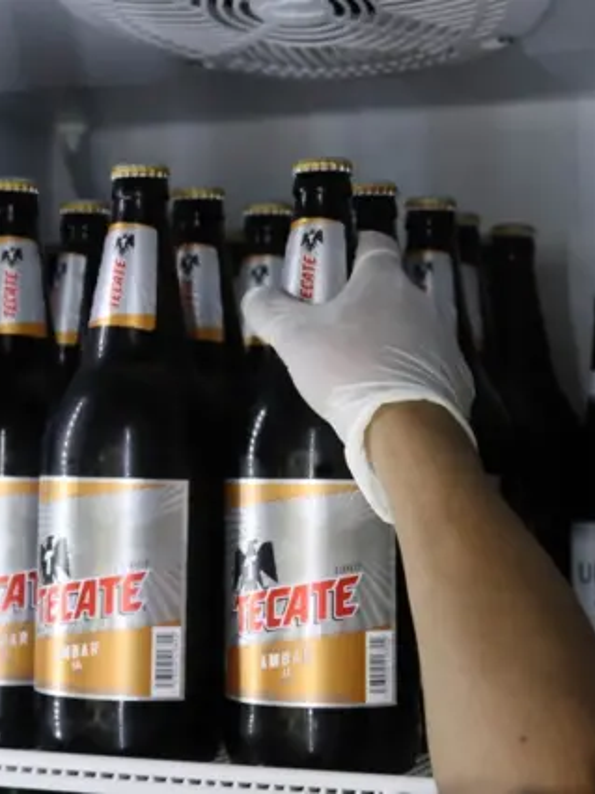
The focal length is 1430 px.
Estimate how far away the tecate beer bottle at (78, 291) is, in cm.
120.2
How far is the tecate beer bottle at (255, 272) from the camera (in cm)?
121.1
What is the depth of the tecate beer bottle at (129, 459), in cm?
96.4
